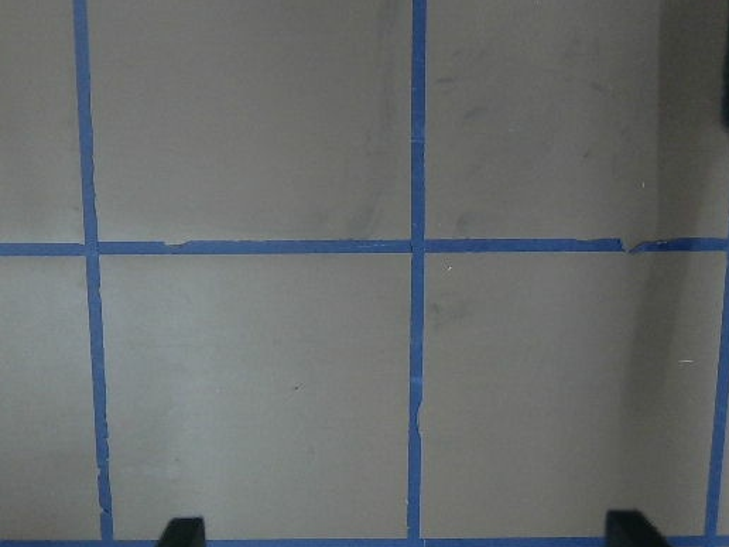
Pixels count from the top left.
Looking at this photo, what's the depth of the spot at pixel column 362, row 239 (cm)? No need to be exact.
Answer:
~49 cm
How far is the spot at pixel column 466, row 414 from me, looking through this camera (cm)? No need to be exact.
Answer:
~51 cm
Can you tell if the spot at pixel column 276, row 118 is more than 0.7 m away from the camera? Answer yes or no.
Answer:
no
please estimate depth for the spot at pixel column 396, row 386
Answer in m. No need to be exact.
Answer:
~0.50 m
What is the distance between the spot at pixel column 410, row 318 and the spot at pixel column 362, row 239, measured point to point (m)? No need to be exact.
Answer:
~0.07 m
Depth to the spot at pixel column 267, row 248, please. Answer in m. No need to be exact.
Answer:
~0.49 m
